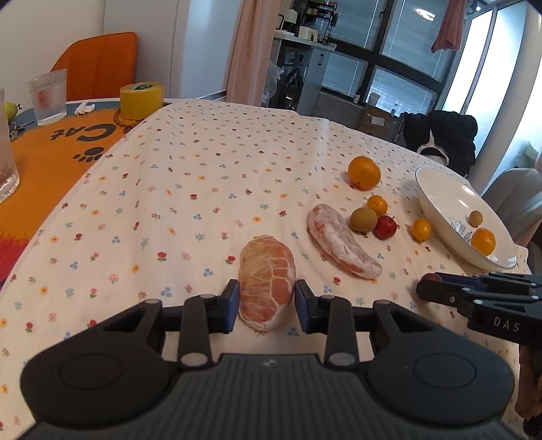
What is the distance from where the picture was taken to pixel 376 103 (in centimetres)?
232.9

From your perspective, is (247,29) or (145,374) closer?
(145,374)

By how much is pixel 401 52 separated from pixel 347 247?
9.380 feet

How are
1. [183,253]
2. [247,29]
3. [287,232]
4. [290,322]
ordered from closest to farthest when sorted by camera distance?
[290,322]
[183,253]
[287,232]
[247,29]

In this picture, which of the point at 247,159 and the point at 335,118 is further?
the point at 335,118

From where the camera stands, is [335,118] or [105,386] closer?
[105,386]

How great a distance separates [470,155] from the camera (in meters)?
0.923

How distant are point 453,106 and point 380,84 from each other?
0.903 metres

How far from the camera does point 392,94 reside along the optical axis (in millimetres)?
2270

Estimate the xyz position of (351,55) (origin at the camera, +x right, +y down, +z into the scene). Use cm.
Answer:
(90.5, -186.5, 218.2)

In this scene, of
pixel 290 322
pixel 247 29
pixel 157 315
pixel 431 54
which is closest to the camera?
pixel 157 315

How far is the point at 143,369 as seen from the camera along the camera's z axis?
2.00 inches

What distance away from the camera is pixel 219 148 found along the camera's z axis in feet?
1.034

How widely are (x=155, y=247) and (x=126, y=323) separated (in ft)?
0.334

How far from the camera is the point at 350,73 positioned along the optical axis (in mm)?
2333

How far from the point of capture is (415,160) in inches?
18.31

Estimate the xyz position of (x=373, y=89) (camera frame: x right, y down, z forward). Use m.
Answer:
(1.163, -1.519, 2.326)

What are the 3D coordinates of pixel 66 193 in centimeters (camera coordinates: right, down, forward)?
(-21.9, -3.6, 20.6)

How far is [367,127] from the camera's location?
2246 millimetres

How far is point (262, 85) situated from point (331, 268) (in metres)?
1.241

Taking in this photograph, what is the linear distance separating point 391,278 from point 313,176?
150 millimetres

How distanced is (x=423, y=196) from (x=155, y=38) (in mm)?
982

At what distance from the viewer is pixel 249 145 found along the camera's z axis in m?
0.336
